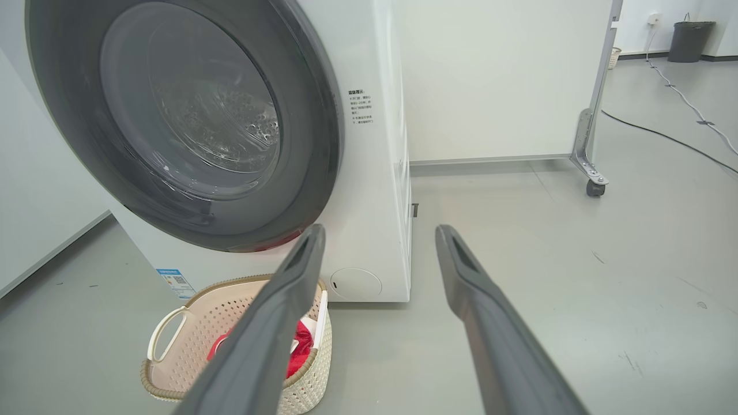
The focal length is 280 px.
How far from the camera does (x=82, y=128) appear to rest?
1.381 ft

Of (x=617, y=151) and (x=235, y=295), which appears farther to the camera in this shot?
(x=617, y=151)

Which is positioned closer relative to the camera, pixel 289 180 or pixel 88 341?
pixel 289 180

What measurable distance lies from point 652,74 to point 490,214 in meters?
2.204

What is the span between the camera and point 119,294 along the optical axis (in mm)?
801

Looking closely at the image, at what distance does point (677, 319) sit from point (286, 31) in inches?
30.50

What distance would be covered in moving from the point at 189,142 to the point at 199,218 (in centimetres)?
12.5

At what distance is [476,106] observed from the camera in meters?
0.877

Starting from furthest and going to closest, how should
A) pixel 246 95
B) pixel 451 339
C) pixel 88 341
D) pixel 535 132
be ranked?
pixel 535 132
pixel 88 341
pixel 451 339
pixel 246 95

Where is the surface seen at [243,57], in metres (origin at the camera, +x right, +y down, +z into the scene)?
(-0.153, -0.209, 0.341)

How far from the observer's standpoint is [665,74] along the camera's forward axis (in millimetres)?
1815

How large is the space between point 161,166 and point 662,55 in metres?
3.557

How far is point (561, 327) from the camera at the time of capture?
0.518 metres

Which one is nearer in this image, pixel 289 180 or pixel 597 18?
pixel 289 180

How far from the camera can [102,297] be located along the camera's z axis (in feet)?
2.624

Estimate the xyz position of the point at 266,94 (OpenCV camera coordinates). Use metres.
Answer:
(-0.136, -0.178, 0.373)

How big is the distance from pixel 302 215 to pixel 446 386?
1.208ft

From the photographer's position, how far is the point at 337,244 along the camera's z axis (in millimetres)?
507

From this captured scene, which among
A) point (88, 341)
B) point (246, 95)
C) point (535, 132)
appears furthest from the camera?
point (535, 132)

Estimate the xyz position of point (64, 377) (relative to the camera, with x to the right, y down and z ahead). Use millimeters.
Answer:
(-678, 332, 588)

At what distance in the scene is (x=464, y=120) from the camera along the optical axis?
2.985 ft

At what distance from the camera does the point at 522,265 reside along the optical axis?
66.0 centimetres

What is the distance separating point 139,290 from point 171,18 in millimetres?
777
